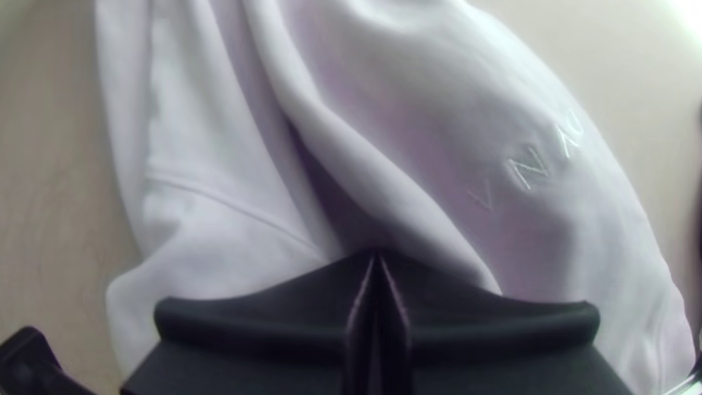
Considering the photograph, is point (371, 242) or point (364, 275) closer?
point (364, 275)

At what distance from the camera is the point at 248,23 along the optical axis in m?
0.119

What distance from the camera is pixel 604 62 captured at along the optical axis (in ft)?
0.403

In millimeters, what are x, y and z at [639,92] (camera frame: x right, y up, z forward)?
(167, 58, 121)

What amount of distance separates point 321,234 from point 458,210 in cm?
4.9

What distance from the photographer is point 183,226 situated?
10.8cm

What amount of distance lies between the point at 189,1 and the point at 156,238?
11.5 centimetres

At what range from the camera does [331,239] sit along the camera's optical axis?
0.114 metres

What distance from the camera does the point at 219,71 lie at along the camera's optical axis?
11.9 centimetres

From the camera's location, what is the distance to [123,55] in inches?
5.01

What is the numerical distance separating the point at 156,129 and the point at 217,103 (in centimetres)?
3.2

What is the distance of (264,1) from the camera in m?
0.116

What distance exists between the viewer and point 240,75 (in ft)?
0.394

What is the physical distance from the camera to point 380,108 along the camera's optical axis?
108 mm

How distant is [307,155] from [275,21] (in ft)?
0.192

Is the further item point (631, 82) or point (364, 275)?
point (631, 82)

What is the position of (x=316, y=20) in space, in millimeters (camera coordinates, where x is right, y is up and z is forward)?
(-15, 69, 112)

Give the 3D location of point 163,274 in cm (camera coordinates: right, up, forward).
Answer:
(-7.3, -3.1, 10.5)

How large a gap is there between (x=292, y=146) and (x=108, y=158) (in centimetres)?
10.0

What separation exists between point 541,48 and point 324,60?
107 mm

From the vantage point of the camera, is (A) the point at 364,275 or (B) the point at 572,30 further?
(B) the point at 572,30
